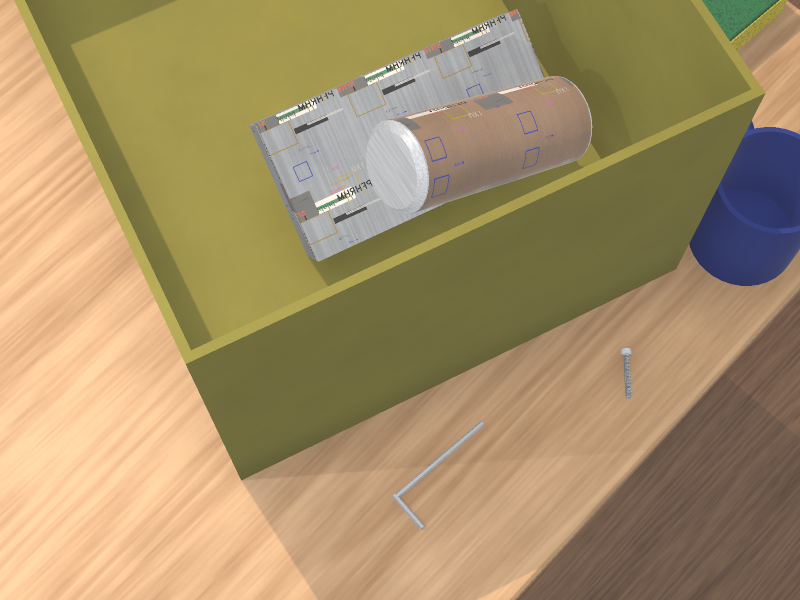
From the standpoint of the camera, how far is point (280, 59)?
0.891 meters

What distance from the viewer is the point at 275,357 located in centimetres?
63.3

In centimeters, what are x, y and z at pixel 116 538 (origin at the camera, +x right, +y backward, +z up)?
(-16.5, -77.9, -13.9)

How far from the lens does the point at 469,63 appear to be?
812mm

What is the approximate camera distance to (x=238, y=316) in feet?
2.707

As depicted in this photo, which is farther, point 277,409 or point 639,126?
point 639,126

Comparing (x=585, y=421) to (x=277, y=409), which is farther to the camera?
(x=585, y=421)

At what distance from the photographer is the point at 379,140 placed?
732mm

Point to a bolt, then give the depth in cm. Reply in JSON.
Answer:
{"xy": [627, 375], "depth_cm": 81.0}

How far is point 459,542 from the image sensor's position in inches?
30.64

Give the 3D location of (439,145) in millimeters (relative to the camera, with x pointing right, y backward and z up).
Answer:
(21, -718, 83)

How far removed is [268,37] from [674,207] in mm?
319

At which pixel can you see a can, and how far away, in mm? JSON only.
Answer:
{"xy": [477, 143], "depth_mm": 733}

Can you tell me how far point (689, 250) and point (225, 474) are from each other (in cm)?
32.1

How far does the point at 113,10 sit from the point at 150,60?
0.048 m

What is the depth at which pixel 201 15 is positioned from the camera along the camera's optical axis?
903mm

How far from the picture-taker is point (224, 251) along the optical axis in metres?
0.841

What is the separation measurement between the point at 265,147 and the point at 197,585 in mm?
259

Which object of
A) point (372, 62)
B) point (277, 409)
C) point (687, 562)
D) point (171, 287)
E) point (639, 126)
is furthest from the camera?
point (687, 562)
